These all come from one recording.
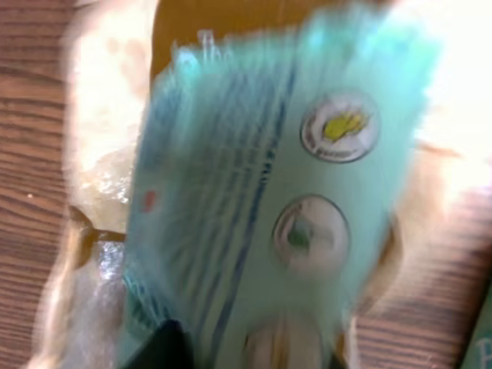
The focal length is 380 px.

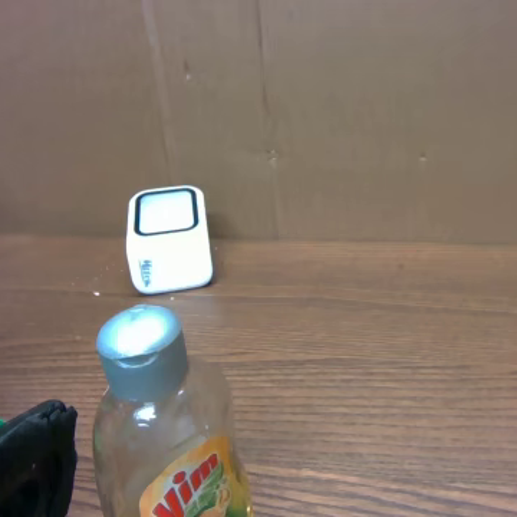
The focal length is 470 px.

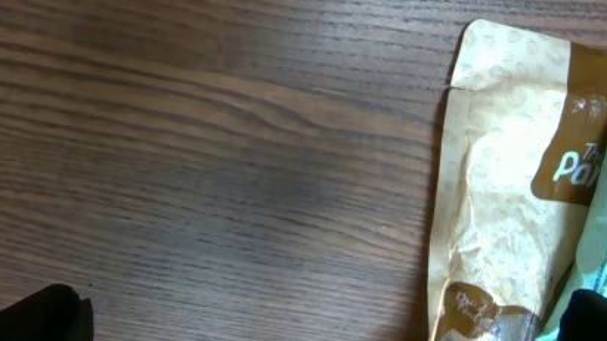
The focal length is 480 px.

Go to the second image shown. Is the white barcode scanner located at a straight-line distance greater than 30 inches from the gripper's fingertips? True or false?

False.

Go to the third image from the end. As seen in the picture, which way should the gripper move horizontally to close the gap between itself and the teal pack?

right

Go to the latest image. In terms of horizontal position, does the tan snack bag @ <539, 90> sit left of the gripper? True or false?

False.

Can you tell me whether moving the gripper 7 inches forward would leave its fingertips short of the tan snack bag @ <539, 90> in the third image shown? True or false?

False.

